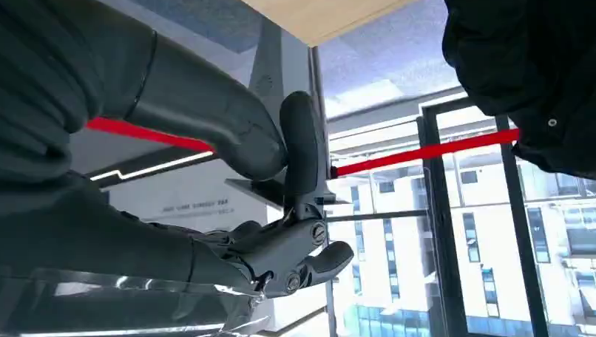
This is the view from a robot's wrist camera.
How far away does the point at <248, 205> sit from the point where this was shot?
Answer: I'd estimate 3.445 m.
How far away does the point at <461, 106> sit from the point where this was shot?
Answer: I'd estimate 3.204 m.
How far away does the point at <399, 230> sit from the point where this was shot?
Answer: I'd estimate 3.733 m.
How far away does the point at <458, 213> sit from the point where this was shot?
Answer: I'd estimate 3.358 m.
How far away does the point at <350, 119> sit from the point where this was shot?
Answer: I'd estimate 3.687 m.
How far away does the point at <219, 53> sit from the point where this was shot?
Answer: I'd estimate 2.081 m.
